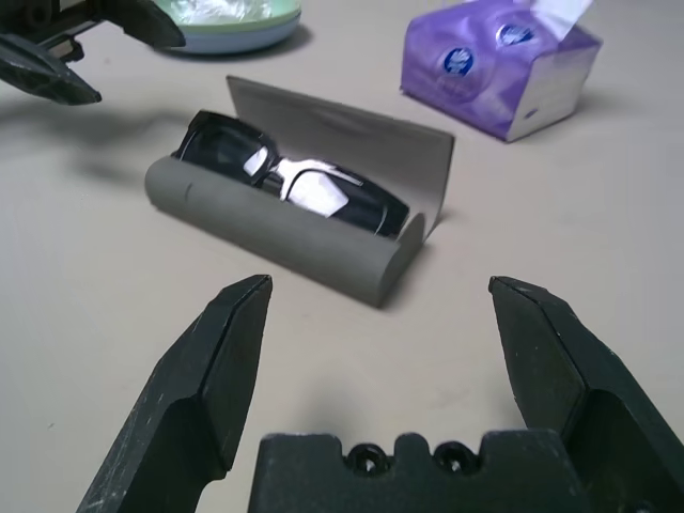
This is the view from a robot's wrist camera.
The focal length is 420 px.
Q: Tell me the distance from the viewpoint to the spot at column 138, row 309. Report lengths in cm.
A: 19.1 cm
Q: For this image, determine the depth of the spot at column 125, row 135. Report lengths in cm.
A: 31.5 cm
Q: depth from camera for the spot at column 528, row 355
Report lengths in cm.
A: 10.1 cm
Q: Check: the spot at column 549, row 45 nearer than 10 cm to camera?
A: Nope
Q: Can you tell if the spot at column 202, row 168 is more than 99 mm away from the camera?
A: Yep
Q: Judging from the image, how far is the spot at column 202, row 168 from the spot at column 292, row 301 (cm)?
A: 9.7 cm
